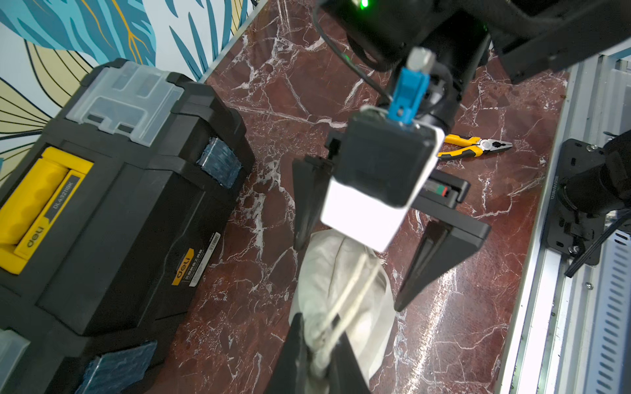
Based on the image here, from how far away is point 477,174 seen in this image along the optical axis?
400mm

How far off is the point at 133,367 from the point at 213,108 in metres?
0.309

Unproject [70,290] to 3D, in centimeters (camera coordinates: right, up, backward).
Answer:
(-23.1, -8.4, -20.8)

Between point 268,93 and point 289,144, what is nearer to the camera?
point 289,144

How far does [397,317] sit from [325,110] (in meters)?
0.382

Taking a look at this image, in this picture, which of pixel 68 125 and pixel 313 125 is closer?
pixel 68 125

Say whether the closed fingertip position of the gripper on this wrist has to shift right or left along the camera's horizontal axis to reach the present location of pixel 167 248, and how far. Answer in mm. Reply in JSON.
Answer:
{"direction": "left", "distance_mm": 185}

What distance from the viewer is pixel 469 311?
334 mm

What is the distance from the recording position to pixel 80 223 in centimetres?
22.7

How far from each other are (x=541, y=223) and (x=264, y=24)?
708mm

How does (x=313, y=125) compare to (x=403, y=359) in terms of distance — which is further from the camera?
(x=313, y=125)

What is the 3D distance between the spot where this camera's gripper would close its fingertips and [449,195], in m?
0.111

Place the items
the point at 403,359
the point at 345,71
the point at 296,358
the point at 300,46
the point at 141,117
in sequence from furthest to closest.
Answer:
the point at 300,46, the point at 345,71, the point at 403,359, the point at 141,117, the point at 296,358

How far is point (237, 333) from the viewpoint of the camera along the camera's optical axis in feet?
1.144

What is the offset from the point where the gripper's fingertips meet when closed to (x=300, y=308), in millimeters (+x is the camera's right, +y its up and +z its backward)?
(-7, 3, -3)

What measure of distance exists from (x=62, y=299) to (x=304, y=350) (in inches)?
10.62

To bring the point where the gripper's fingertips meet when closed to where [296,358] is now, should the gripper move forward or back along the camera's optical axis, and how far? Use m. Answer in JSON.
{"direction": "back", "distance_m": 0.028}

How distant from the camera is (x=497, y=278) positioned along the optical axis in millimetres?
346

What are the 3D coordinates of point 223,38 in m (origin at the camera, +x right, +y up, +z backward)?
(-0.236, 0.379, -0.567)

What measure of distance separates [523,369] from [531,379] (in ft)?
0.042

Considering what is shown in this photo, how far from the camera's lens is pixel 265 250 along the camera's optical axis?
1.266 ft

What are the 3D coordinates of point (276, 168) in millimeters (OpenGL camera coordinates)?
(-75, 50, -433)

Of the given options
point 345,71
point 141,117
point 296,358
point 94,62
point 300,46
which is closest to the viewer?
point 296,358

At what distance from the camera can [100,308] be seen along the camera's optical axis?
0.712 feet

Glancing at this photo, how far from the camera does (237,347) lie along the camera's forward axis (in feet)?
1.122

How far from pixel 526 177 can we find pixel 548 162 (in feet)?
0.168

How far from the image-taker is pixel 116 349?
0.240 meters
